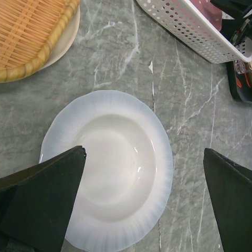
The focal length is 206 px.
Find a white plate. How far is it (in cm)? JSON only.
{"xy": [110, 131], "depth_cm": 26.8}
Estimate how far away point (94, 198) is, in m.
0.241
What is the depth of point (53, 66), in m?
0.240
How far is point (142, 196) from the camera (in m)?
0.273
